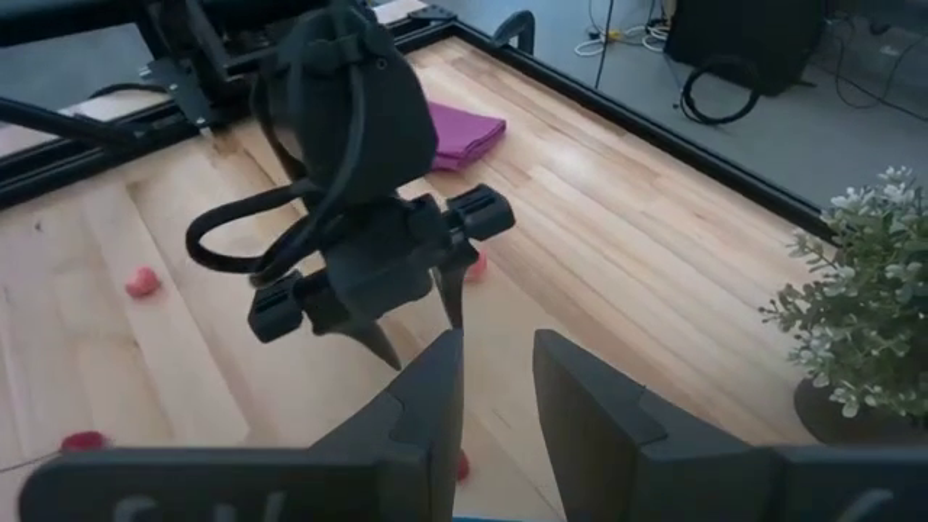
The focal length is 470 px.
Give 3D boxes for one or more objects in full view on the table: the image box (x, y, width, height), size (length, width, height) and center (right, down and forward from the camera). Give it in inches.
small red object: [125, 267, 36, 32], [1.0, 0.7, 0.6], [-11.7, 0.9, 17.0] in

